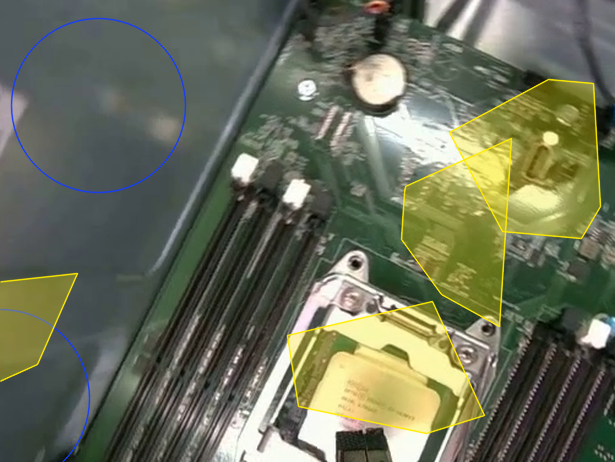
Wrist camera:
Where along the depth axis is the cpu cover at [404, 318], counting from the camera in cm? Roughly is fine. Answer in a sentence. It's 18 cm away.
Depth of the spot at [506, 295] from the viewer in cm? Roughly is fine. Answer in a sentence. The depth is 18 cm.
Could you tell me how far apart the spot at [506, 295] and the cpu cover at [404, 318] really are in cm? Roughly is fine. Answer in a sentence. My estimate is 4 cm.
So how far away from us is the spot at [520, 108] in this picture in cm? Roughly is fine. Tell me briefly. Roughly 19 cm from the viewpoint.
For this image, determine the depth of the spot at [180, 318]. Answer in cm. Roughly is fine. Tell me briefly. Roughly 18 cm.
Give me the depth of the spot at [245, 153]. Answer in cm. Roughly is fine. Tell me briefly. Around 19 cm.
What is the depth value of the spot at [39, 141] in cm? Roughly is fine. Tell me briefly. 10 cm or so.
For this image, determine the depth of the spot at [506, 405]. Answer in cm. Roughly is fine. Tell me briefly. Looks like 17 cm.
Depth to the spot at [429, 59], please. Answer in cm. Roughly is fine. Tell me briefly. Roughly 19 cm from the viewpoint.
